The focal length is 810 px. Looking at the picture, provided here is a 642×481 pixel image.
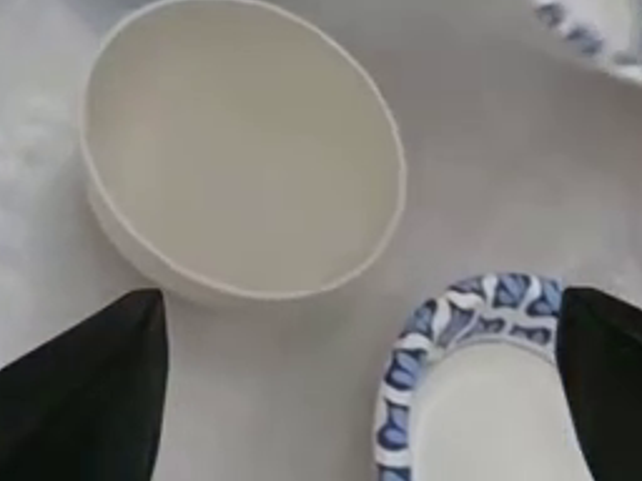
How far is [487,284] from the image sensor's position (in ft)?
1.401

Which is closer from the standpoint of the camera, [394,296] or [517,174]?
[394,296]

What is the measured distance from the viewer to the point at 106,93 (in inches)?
14.60

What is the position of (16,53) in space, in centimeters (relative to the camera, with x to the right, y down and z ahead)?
(-16.0, -9.8, 41.4)

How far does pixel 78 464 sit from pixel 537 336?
0.405m

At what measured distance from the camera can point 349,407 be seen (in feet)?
1.349

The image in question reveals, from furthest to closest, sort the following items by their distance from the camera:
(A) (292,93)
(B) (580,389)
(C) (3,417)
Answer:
1. (A) (292,93)
2. (B) (580,389)
3. (C) (3,417)

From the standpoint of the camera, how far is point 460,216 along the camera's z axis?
19.68 inches

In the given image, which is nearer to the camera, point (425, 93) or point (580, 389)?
point (580, 389)

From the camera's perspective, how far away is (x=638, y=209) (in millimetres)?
577

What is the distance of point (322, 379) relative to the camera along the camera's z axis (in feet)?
1.349

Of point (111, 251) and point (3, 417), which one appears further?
point (111, 251)

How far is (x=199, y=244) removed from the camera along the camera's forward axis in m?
0.412

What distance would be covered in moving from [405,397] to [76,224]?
17.6 centimetres

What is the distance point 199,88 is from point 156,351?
1.105ft

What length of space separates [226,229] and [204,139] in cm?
5.3

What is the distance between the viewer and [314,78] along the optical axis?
41.7 centimetres

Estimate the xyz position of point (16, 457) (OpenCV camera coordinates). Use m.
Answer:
(-0.024, 0.017, 0.063)

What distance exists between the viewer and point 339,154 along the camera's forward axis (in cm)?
42.2

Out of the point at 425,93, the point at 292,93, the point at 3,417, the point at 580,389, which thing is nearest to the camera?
the point at 3,417

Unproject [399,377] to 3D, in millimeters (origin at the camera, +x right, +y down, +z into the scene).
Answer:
(36, 63, 385)

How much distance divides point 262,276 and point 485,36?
0.282m

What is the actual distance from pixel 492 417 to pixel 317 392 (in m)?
0.100
